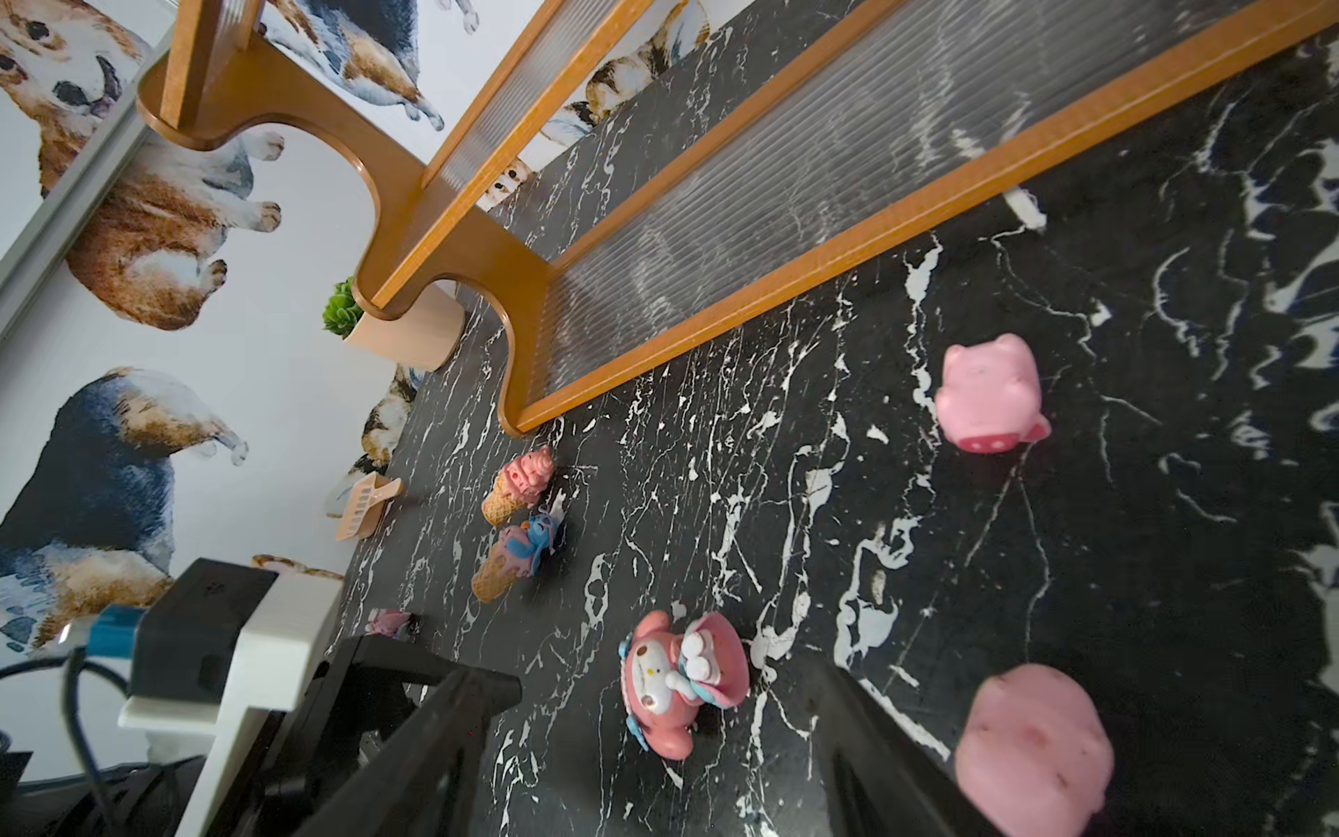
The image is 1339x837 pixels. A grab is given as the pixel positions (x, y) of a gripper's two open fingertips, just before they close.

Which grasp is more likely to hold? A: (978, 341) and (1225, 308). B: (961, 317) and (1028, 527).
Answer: B

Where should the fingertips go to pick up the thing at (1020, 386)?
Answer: [[918, 423], [1086, 398]]

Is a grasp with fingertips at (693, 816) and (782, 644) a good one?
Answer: No

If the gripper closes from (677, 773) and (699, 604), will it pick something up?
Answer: Yes

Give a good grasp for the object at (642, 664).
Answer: [[693, 789], [697, 591]]

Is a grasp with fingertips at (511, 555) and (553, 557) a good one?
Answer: No

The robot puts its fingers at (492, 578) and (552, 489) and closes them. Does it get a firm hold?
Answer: No

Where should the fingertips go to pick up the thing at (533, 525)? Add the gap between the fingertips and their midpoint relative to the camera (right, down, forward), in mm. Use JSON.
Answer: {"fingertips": [[500, 611], [558, 510]], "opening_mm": 86, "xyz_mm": [-92, 98, 358]}

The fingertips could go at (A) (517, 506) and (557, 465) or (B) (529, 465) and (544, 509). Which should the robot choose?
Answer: B

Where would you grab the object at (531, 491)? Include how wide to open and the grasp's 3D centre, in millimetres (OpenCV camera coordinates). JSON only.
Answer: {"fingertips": [[501, 534], [562, 451]], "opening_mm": 88, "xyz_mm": [-99, 54, 390]}

